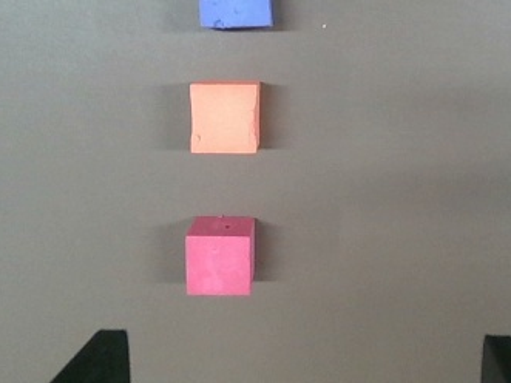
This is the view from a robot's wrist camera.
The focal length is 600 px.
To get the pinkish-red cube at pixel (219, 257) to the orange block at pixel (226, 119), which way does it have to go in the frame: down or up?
Up.

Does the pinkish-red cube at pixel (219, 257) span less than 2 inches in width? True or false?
False.

